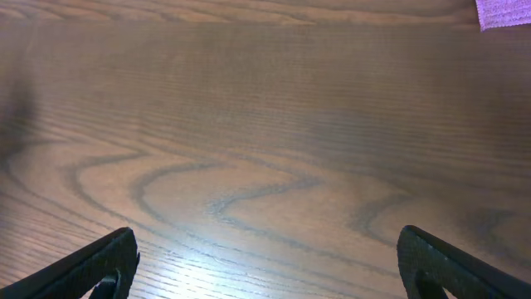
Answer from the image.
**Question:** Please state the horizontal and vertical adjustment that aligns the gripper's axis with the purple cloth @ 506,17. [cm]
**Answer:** right: 23.1cm and up: 7.9cm

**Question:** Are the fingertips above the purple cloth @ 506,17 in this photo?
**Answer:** no

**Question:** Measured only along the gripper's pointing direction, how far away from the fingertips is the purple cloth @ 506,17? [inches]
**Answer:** roughly 8.4in

